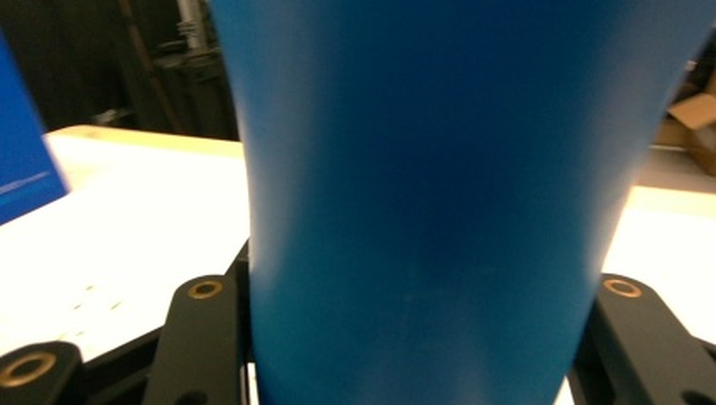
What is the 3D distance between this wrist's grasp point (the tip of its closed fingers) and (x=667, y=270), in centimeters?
22.5

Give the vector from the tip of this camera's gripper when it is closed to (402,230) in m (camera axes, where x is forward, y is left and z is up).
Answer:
(-0.066, 0.003, 0.003)

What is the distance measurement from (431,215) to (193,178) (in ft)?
1.249

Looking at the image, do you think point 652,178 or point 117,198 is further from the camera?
point 652,178

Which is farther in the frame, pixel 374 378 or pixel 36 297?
pixel 36 297

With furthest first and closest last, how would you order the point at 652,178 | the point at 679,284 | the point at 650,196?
the point at 652,178 > the point at 650,196 > the point at 679,284

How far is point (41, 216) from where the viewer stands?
32.4cm

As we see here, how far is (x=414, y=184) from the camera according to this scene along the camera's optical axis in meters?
0.043

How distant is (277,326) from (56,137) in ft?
2.046

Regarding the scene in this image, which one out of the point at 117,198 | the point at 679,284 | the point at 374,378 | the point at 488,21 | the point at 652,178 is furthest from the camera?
the point at 652,178

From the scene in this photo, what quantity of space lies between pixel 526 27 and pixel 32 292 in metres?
0.313

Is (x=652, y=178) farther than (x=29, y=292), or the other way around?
(x=652, y=178)

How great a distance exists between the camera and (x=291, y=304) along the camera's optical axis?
60 millimetres

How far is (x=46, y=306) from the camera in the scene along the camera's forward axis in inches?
8.91

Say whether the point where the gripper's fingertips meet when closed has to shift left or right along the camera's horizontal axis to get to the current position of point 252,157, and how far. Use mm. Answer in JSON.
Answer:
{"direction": "left", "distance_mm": 24}

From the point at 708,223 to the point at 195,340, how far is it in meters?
0.360

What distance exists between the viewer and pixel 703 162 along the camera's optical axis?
6.326 ft

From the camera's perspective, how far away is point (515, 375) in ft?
0.197

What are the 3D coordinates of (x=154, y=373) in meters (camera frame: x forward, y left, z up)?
(0.056, 0.031, -0.026)

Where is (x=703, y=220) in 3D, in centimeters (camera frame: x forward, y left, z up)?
(27.7, -26.3, -1.4)

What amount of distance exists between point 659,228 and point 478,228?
1.011ft

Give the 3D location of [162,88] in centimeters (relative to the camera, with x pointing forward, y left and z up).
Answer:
(152.3, 81.2, 47.4)

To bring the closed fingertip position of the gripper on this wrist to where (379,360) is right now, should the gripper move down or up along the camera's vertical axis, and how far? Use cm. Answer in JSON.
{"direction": "down", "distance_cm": 1.8}

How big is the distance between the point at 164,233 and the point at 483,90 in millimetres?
306

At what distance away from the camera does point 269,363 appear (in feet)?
0.233

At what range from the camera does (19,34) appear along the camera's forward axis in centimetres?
124.5

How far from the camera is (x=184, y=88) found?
5.108ft
